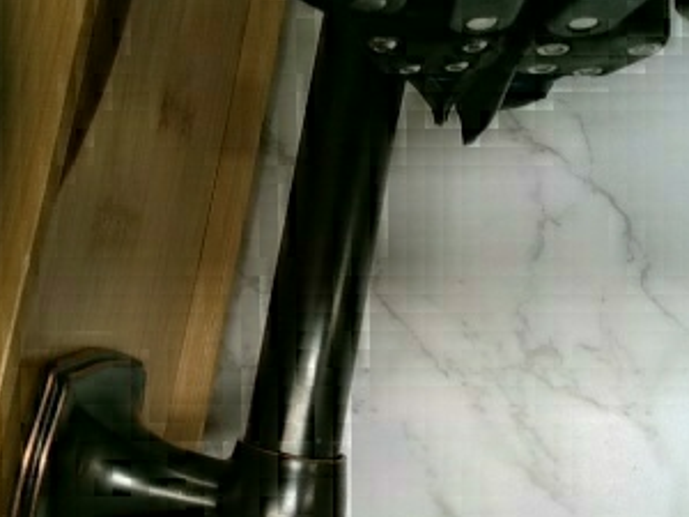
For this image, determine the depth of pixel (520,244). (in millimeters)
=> 236 millimeters
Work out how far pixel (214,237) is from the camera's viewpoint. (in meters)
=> 0.221 meters
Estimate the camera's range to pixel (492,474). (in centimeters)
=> 23.0 centimeters
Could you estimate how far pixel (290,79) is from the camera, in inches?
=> 9.4 inches
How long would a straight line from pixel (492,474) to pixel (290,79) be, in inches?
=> 5.7 inches
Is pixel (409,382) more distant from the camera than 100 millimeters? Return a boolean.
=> true
